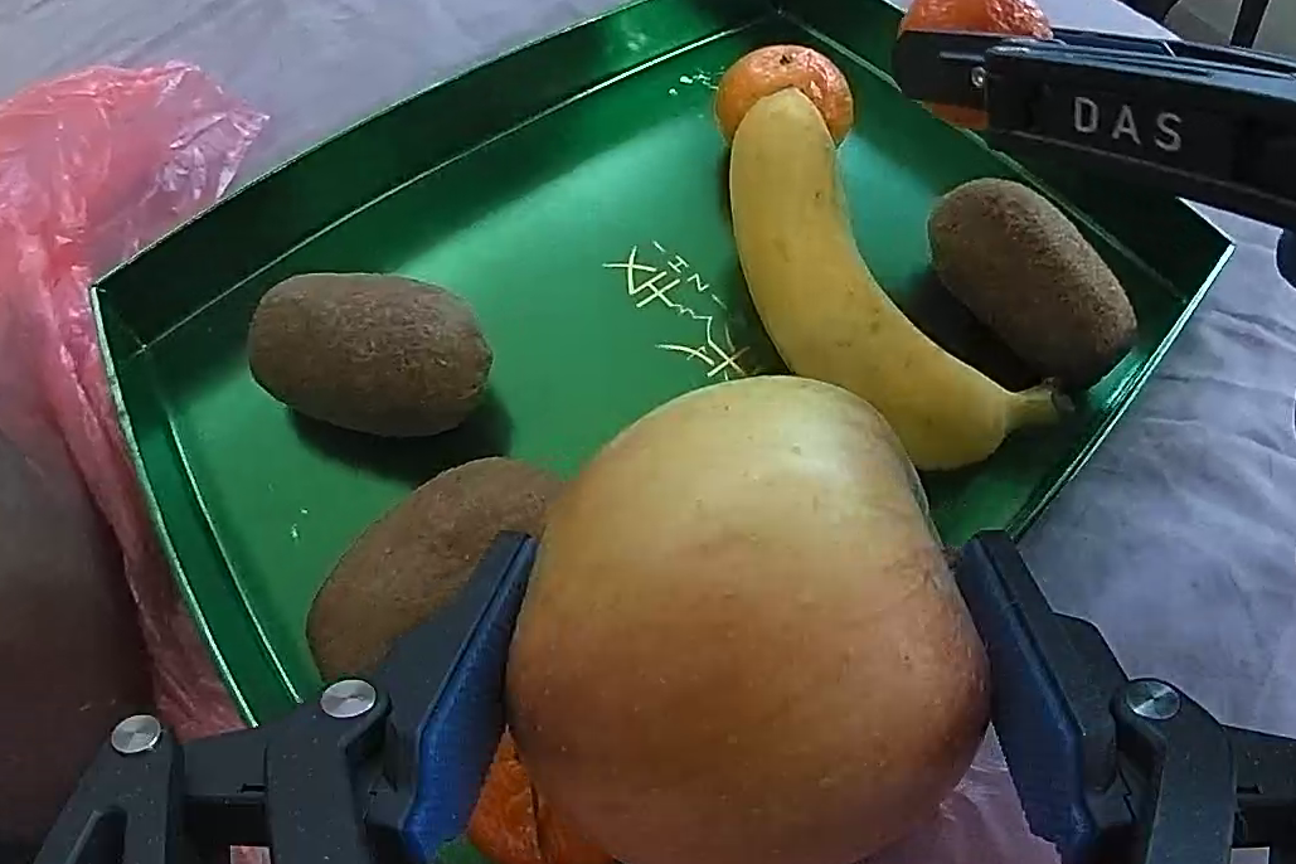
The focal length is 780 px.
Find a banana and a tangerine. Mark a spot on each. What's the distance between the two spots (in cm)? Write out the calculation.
Banana: at (835, 326), depth ≈ 19.1 cm
Tangerine: at (772, 71), depth ≈ 24.1 cm
Gap in the image plane ≈ 8.6 cm
Depth gap = 24.1 - 19.1 = 5.0 cm
Distance = √(gap in the image plane² + depth gap²) = √(8.6² + 5.0²) = 9.9 cm
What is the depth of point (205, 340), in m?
0.20
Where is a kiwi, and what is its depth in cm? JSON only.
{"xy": [379, 354], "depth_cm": 17.3}
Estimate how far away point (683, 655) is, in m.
0.08
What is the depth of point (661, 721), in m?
0.08
